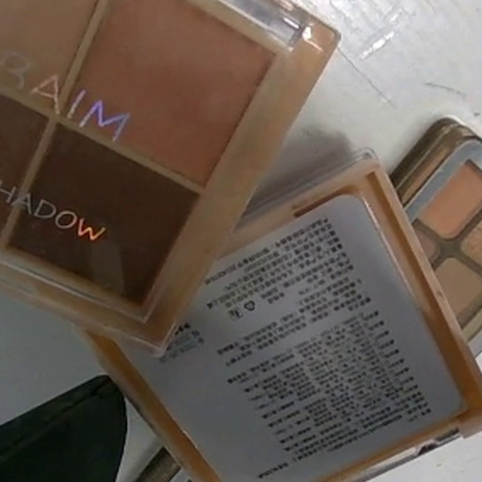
The width across the printed label at [301, 367] works out to 56 millimeters.
Of the long eyeshadow palette at [53, 95] and the printed label at [301, 367], the one farther from the camera is the printed label.
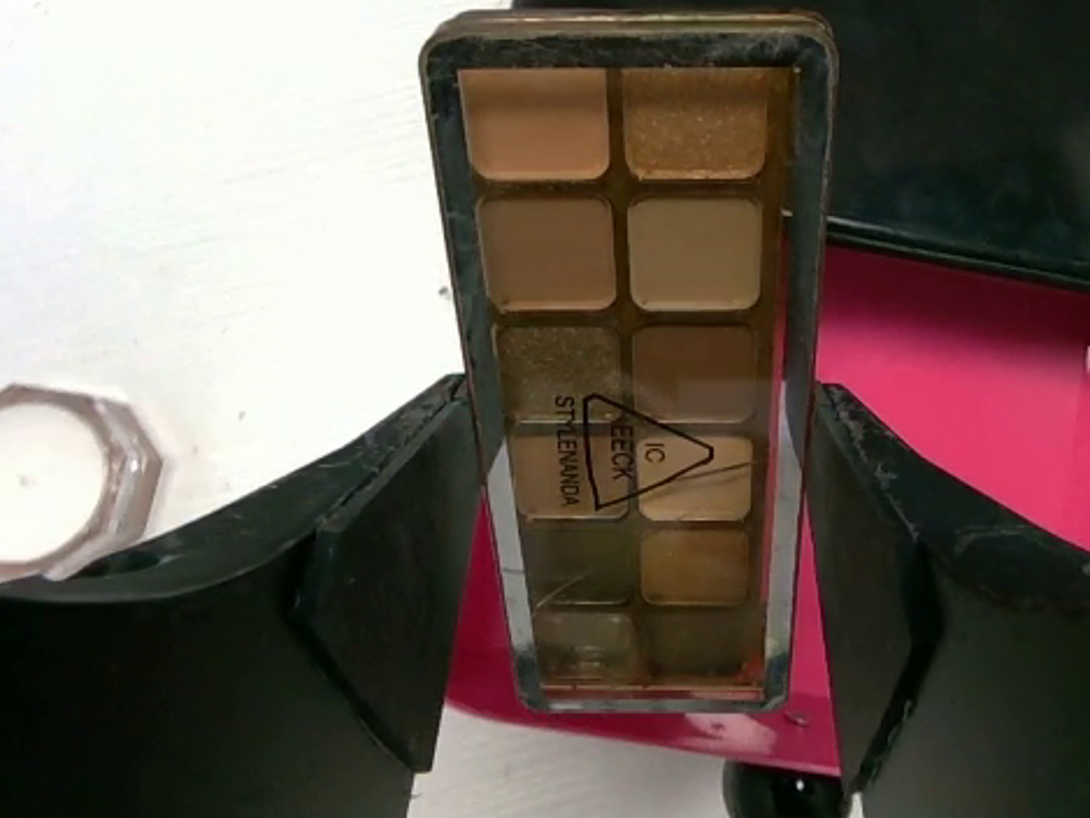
The width across the long eyeshadow palette at [626, 156] works out to 51 millimeters.
